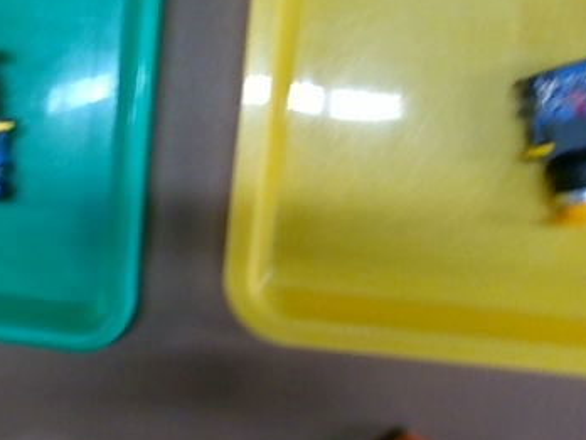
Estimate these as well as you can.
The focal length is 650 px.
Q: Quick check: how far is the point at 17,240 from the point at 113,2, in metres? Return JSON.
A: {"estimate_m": 0.135}
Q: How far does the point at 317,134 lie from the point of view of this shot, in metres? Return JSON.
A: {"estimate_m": 0.350}
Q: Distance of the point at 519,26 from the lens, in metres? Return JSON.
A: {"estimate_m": 0.354}
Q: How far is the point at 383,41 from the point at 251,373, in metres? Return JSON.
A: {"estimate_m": 0.189}
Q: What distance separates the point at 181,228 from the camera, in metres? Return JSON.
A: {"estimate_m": 0.350}
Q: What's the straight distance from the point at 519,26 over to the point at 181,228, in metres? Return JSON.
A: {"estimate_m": 0.201}
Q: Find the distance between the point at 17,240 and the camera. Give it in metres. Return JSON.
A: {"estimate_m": 0.342}
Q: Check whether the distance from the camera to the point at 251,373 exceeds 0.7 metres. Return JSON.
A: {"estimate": false}
